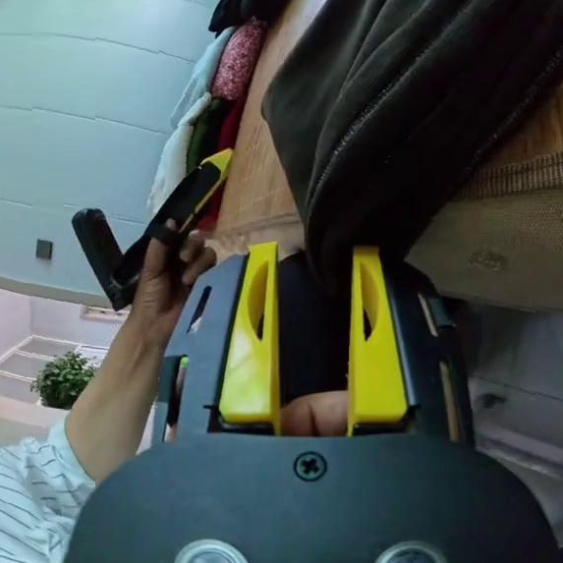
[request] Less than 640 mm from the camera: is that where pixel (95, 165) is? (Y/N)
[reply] N
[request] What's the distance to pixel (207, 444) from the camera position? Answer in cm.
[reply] about 5.3 cm
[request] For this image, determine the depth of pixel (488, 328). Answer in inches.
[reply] about 22.9 in
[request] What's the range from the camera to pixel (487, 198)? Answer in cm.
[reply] about 12.0 cm
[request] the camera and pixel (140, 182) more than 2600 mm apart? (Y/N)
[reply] N
